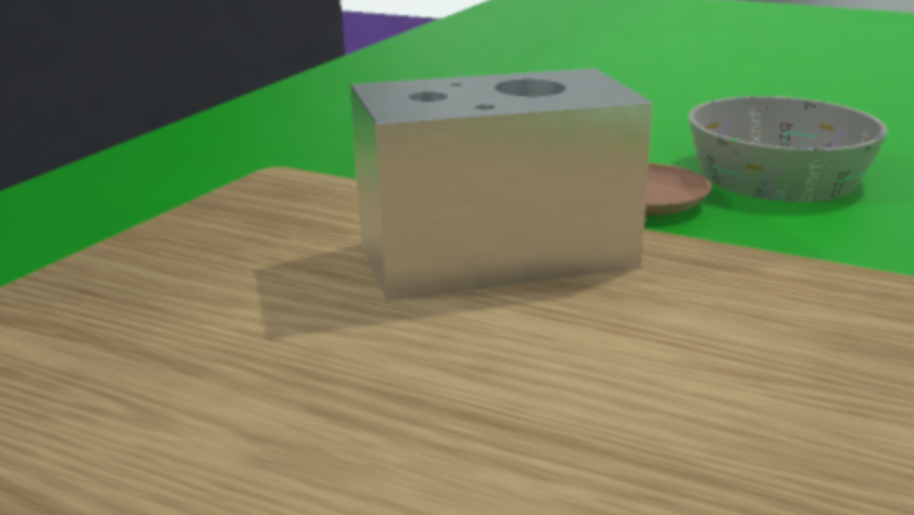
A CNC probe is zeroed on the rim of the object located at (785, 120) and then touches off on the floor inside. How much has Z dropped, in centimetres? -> 2.7 centimeters.
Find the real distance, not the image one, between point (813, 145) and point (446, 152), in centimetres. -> 26.9 centimeters.
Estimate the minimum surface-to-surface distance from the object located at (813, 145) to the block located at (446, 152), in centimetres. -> 7.6 centimeters.
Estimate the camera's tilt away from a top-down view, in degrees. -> 66°.
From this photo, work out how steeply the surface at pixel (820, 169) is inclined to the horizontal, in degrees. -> 73°.
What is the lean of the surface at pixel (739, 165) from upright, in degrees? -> 18°.
